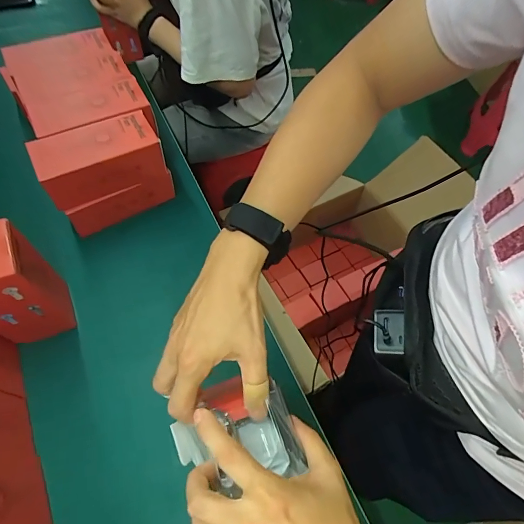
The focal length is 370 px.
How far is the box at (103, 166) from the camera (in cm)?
59.2
